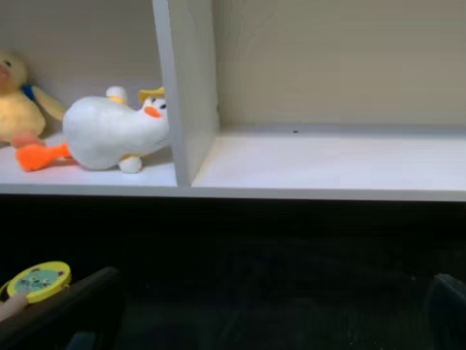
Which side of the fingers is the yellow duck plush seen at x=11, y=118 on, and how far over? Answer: Something like 30.7 centimeters left.
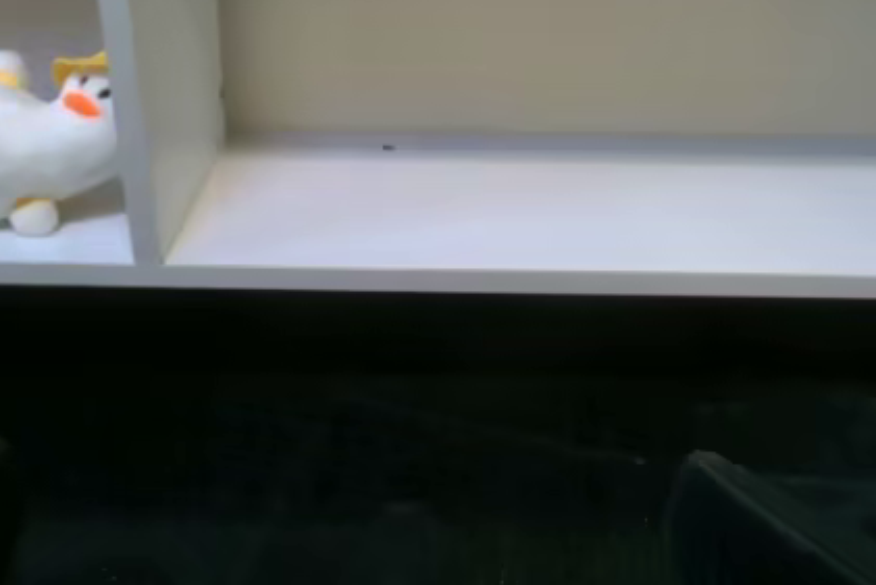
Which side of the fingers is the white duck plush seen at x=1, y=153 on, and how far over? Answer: Something like 15.7 centimeters left.
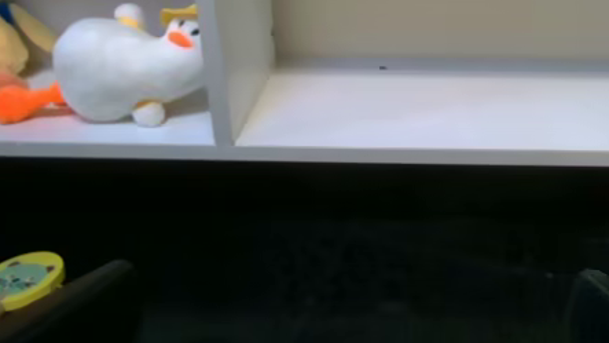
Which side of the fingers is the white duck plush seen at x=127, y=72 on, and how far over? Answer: Something like 15.7 centimeters left.
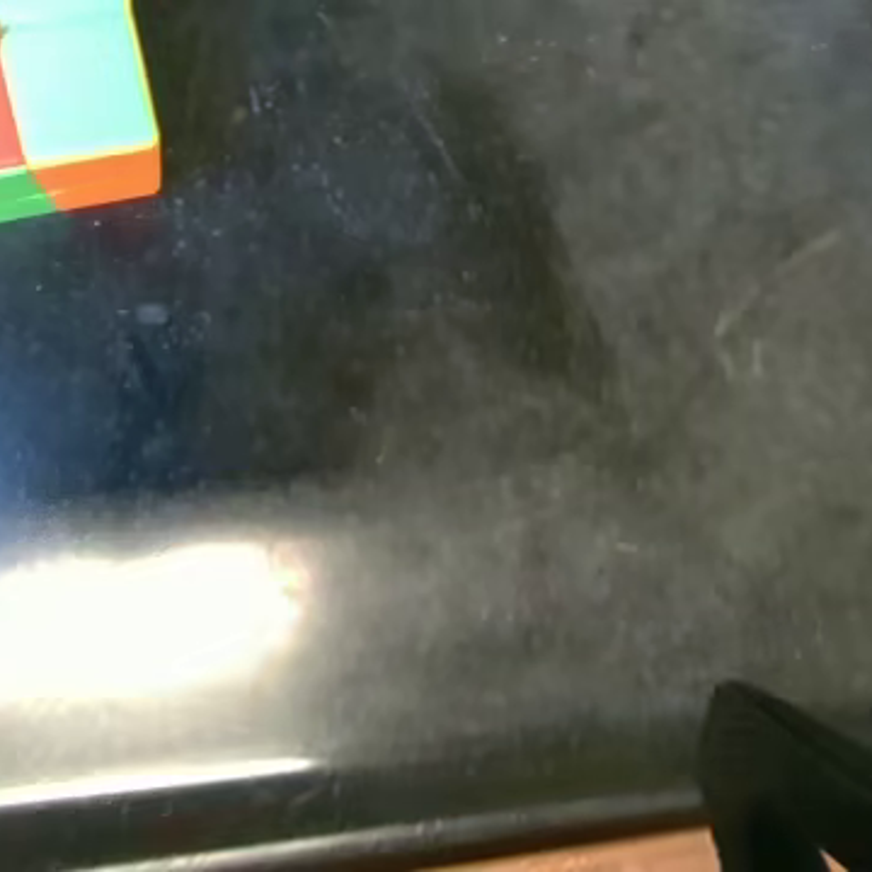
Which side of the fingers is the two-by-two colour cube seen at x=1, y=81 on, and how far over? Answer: Something like 5.9 centimeters left.
